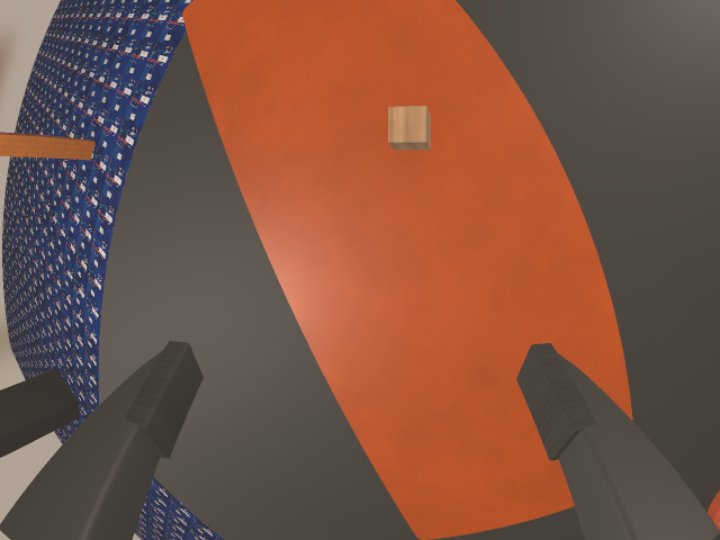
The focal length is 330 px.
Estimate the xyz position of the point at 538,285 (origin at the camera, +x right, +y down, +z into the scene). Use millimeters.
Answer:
(110, 9, 182)

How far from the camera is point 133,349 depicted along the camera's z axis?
0.321m

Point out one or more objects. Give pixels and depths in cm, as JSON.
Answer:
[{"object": "cube", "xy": [410, 128], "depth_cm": 17.1}]

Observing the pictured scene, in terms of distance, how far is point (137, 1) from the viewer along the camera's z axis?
114.1 cm

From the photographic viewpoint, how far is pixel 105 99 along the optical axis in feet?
4.198

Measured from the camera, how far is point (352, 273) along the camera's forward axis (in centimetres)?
21.8

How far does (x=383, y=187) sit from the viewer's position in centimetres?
20.3

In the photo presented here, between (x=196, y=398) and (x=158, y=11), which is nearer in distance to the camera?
(x=196, y=398)

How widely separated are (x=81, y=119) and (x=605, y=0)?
95.46 inches

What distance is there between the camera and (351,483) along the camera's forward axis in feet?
0.815

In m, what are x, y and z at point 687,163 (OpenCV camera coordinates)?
(0.221, -0.072, 0.133)

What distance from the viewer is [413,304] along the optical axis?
208 millimetres

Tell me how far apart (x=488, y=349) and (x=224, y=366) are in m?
0.221

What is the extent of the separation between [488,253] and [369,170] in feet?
0.300

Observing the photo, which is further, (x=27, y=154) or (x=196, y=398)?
(x=27, y=154)

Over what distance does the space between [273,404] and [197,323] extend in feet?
0.332

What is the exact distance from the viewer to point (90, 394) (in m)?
1.774
